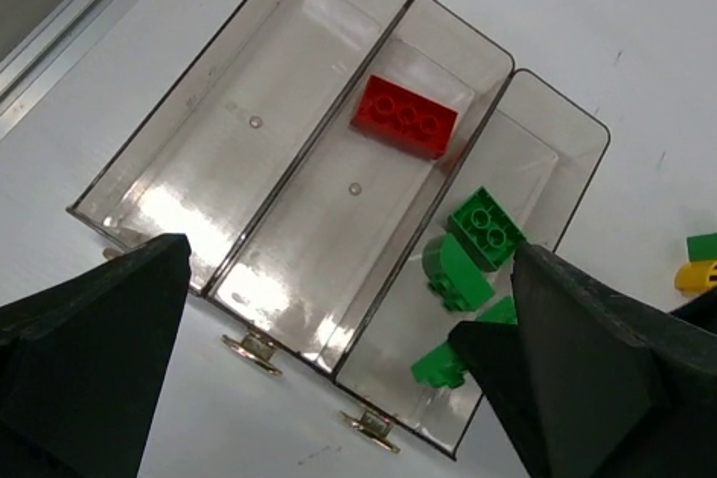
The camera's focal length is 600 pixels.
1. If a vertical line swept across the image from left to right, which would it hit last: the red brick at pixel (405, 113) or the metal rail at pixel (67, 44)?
the red brick
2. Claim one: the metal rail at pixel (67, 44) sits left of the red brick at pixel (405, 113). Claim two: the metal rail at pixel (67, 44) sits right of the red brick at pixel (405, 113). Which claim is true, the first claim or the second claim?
the first claim
